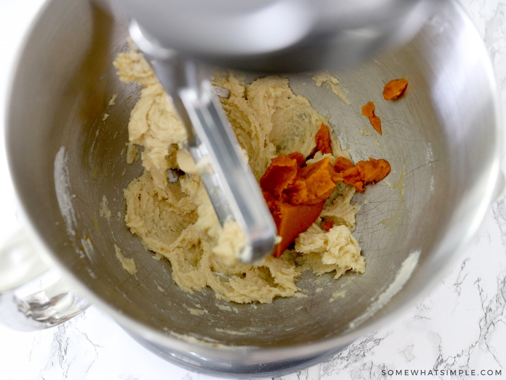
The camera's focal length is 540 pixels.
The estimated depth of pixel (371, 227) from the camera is 0.273 m.
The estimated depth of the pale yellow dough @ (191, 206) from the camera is 0.286 m.
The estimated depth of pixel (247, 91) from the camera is 0.295 m.
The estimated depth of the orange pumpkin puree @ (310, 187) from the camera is 0.276 m.
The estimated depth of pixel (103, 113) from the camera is 0.260 m.
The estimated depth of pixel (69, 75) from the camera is 0.238 m.
